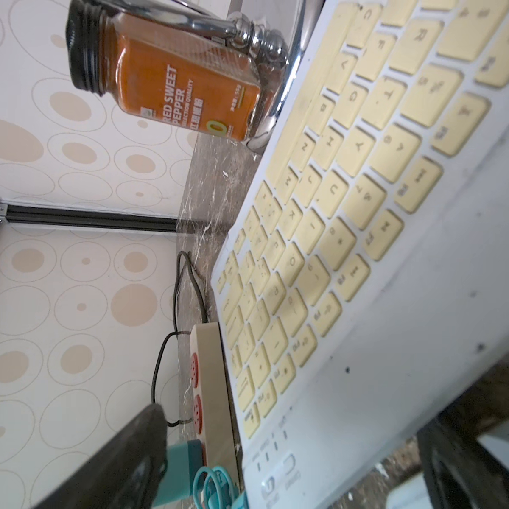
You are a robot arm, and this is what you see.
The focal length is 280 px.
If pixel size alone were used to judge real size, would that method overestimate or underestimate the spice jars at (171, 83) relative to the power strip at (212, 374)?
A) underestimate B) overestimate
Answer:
B
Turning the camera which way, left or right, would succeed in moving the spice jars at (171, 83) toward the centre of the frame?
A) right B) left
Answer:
B
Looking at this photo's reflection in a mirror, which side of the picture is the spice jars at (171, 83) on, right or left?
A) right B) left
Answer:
A
